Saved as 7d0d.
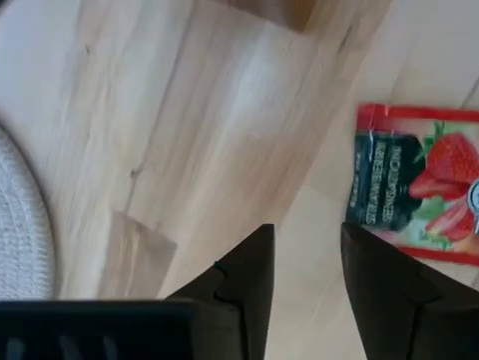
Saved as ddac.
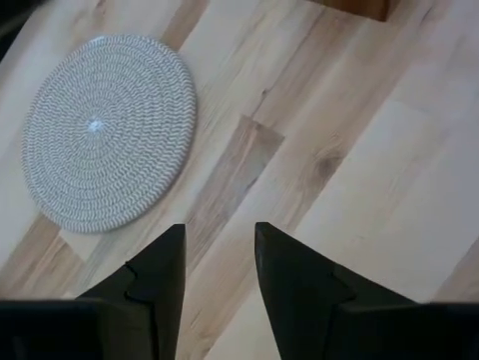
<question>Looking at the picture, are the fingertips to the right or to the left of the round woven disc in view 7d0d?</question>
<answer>Right</answer>
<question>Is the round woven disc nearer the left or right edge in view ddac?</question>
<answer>Left</answer>
